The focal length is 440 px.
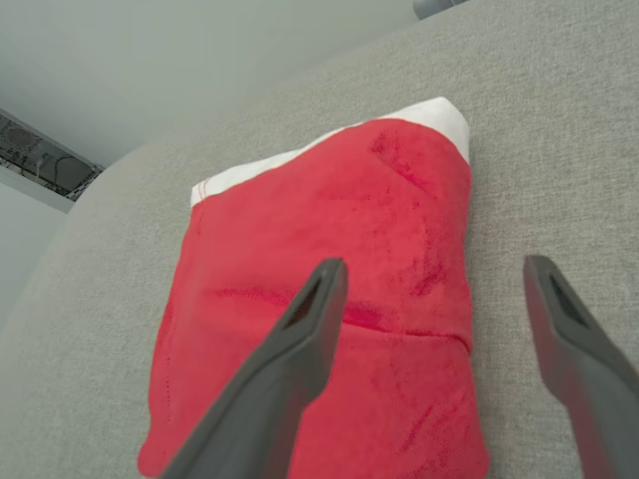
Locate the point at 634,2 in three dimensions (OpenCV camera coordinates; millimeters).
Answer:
(153, -118, 187)

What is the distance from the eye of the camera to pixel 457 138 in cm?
18.2

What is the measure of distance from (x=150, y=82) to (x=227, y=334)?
2.870 feet

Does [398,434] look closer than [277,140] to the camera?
Yes

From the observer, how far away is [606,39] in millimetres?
187

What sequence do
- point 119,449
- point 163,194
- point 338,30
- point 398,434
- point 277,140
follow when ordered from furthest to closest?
1. point 338,30
2. point 163,194
3. point 277,140
4. point 119,449
5. point 398,434

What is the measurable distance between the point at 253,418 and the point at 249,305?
11.5 centimetres

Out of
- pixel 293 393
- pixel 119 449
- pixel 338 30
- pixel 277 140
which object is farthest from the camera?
pixel 338 30

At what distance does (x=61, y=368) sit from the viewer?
0.40m

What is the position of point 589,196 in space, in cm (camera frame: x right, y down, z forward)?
(10.4, -1.7, 15.5)

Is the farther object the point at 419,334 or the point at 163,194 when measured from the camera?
the point at 163,194

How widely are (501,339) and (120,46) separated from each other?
0.91m

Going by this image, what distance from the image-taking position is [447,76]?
251mm

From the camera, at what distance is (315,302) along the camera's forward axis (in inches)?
3.82

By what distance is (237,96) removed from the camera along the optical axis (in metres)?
0.90

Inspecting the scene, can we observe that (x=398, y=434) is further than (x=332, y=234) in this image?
No

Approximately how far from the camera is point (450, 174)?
0.17 metres

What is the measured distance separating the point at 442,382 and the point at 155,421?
0.14 metres

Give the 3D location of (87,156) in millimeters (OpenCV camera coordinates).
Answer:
(-582, -211, 1265)

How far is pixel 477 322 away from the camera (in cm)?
16.4

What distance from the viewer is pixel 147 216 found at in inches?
16.83

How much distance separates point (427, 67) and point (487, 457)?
22.5cm

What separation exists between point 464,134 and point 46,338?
0.43m
